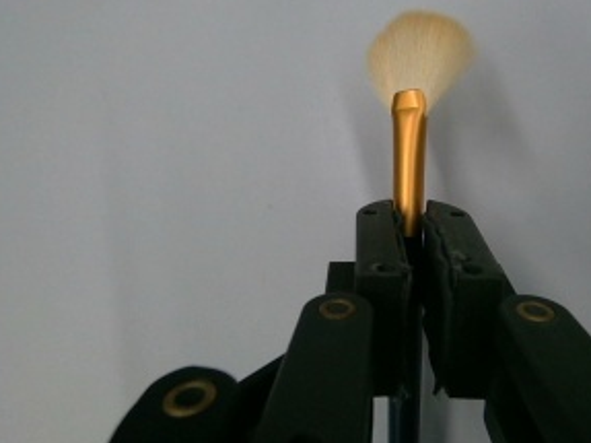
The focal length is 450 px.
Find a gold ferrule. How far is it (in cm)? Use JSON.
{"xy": [408, 101], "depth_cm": 8.6}
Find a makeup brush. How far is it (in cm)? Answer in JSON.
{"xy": [421, 54], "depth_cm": 8.6}
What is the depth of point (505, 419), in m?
0.066
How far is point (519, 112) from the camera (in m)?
0.133
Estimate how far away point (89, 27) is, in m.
0.165
